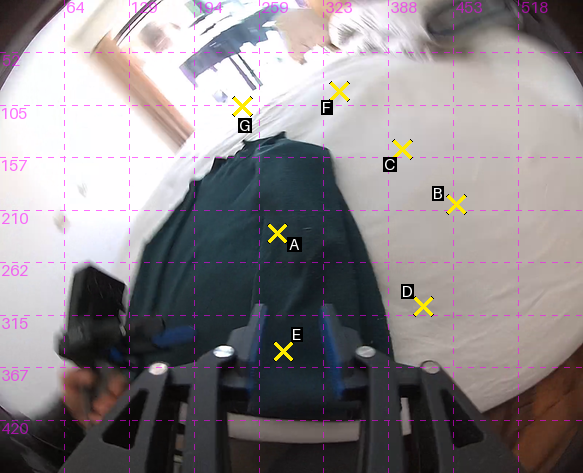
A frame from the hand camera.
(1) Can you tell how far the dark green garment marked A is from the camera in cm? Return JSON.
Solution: {"answer_cm": 24.8}
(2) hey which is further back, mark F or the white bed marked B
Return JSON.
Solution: {"answer": "mark F"}
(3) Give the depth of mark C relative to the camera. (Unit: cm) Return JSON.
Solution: {"answer_cm": 25.9}
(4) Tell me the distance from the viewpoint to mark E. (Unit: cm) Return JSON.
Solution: {"answer_cm": 17.6}
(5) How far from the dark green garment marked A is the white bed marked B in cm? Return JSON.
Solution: {"answer_cm": 19.8}
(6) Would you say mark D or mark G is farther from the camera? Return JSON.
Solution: {"answer": "mark G"}
